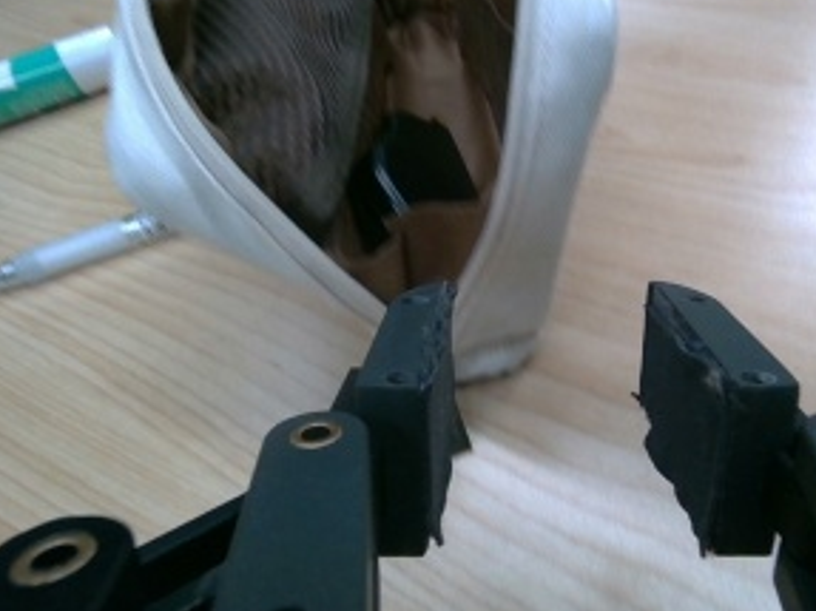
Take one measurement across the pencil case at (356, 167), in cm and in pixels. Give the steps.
Physical span: about 9.6 cm
Opposite edges: (112, 167), (581, 167)
Apparent span = 581 - 112 = 469 px
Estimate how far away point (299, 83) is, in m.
0.155
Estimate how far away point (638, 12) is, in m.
0.301
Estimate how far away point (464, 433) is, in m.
0.165
